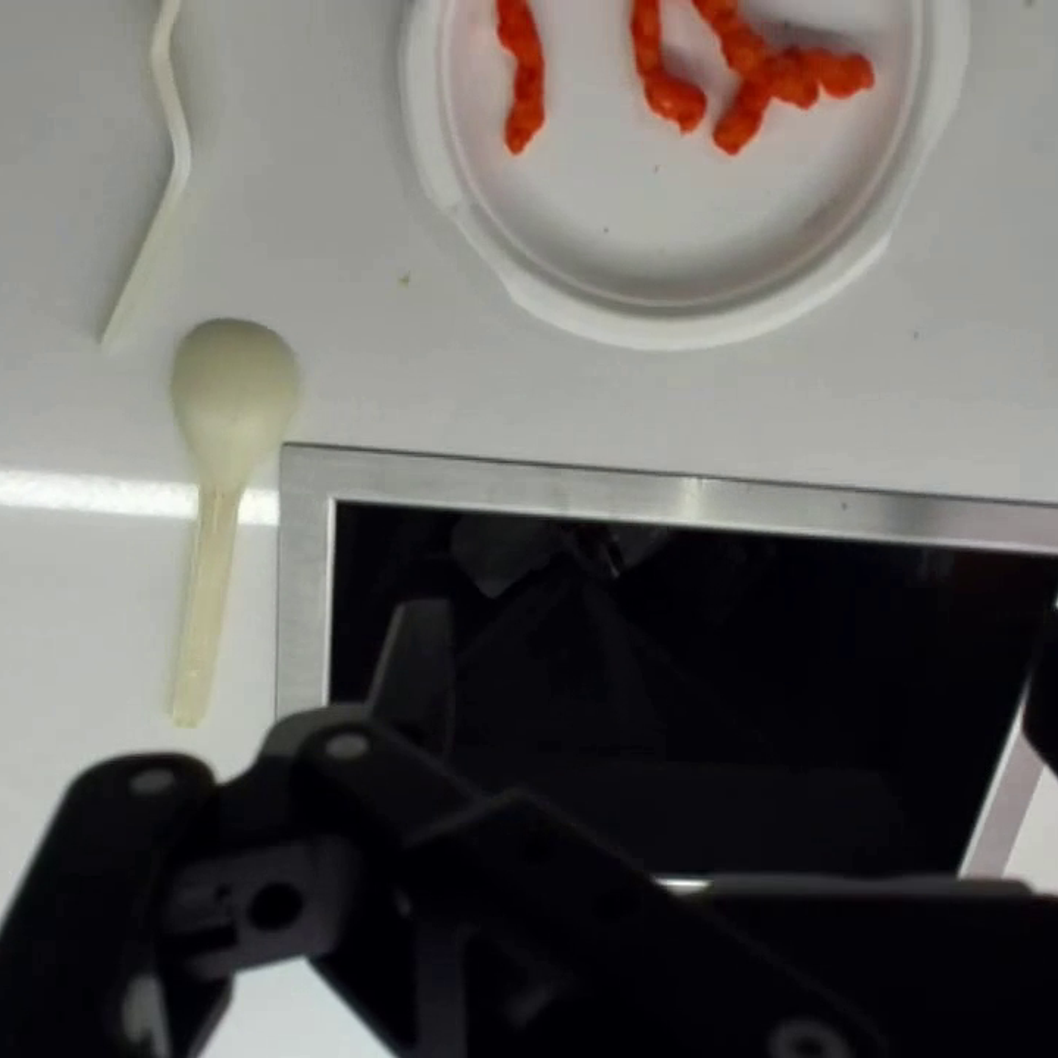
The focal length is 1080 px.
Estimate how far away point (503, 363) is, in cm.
33.3
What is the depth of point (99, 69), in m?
0.292
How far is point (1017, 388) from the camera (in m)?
0.345
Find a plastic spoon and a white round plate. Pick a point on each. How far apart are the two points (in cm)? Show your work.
Plastic spoon: at (235, 365), depth ≈ 32.3 cm
White round plate: at (666, 244), depth ≈ 31.9 cm
Gap across the image ≈ 13.3 cm
Depth gap = 32.3 - 31.9 = 0.4 cm
Distance = √(gap across the image² + depth gap²) = √(13.3² + 0.4²) = 13.3 cm
